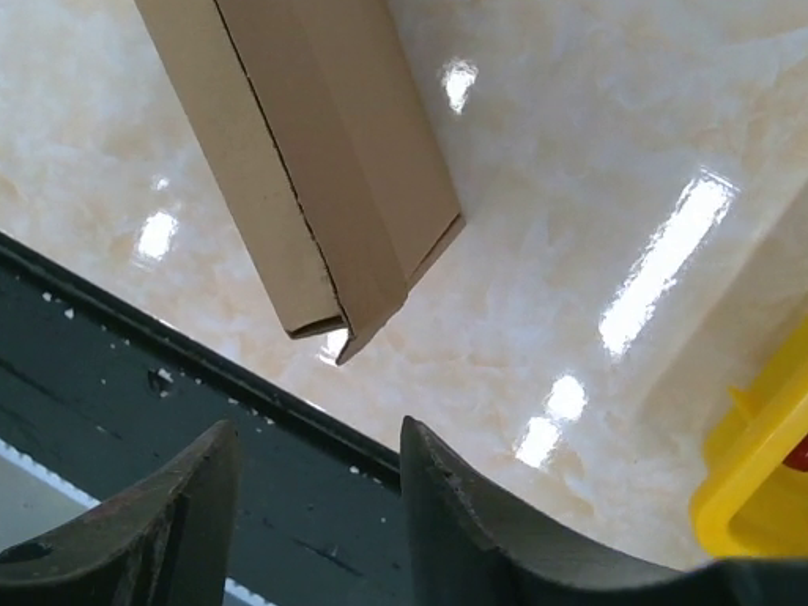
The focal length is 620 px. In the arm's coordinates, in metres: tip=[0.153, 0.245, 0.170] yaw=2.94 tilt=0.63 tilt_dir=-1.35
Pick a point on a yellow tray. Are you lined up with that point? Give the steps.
Yellow tray: pixel (756, 507)
Going straight down, the gripper lands at: (420, 292)
Gap right in the picture: about 0.146 m
Gap up in the picture: about -0.070 m
Picture right, in the arm's axes = (cos(yaw), sin(yaw)) = (cos(2.94), sin(2.94)) = (-0.980, 0.200)
Picture up, in the arm's axes = (-sin(yaw), cos(yaw)) = (-0.200, -0.980)
Move = gap right * picture right + gap up * picture up = 0.146 * (-0.980, 0.200) + (-0.070) * (-0.200, -0.980) = (-0.129, 0.098) m
Target = tip + move = (0.153, 0.245) + (-0.129, 0.098) = (0.024, 0.343) m
Length of the move = sqrt((-0.129)^2 + 0.098^2) = 0.162 m
Lined up (within 0.02 m)? 0.162 >= 0.02, so no
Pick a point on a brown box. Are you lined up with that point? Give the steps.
Brown box: pixel (284, 59)
Going straight down, the gripper lands at: (420, 292)
Gap right in the picture: about -0.021 m
Gap up in the picture: about 0.088 m
Picture right, in the arm's axes = (cos(yaw), sin(yaw)) = (cos(2.94), sin(2.94)) = (-0.980, 0.200)
Picture up, in the arm's axes = (-sin(yaw), cos(yaw)) = (-0.200, -0.980)
Move = gap right * picture right + gap up * picture up = -0.021 * (-0.980, 0.200) + 0.088 * (-0.200, -0.980) = (0.003, -0.090) m
Target = tip + move = (0.153, 0.245) + (0.003, -0.090) = (0.156, 0.155) m
Length of the move = sqrt(0.003^2 + (-0.090)^2) = 0.090 m
Lined up (within 0.02 m)? 0.090 >= 0.02, so no
